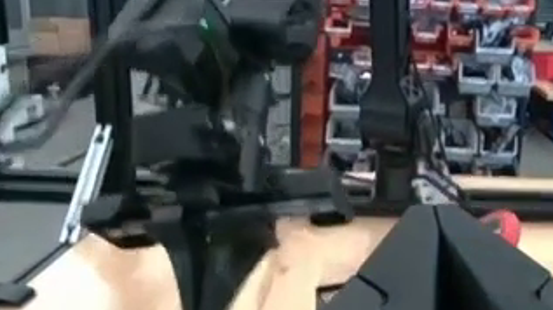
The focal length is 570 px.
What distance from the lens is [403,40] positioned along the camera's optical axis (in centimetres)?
65.2

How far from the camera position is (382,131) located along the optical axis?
692 millimetres

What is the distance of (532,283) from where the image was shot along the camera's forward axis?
0.067m

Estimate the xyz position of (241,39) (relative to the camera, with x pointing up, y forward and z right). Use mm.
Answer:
(85, 420, -24)

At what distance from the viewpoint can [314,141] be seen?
2.517 metres

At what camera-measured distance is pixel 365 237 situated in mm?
657

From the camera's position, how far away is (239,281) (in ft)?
1.254

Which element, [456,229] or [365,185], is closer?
[456,229]

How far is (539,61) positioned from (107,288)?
215.2 centimetres

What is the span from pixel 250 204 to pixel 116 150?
0.414 meters

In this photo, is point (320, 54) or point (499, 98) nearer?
point (499, 98)

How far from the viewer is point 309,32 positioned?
440mm

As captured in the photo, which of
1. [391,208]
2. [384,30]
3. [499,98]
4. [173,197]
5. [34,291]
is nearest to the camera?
[173,197]

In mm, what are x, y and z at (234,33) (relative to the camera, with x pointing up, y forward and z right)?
(87, 413, -28)

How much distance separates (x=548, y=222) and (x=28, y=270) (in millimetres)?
591

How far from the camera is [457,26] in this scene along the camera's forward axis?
6.854ft

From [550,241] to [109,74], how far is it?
0.564 metres

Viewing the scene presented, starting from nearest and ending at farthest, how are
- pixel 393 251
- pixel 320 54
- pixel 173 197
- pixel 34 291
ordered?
1. pixel 393 251
2. pixel 173 197
3. pixel 34 291
4. pixel 320 54

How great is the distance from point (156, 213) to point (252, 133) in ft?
0.263

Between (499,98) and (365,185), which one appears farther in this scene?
(499,98)

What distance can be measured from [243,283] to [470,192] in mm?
462

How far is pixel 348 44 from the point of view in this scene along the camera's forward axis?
236.7cm

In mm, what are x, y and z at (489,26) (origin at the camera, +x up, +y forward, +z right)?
(488, 2035, 806)
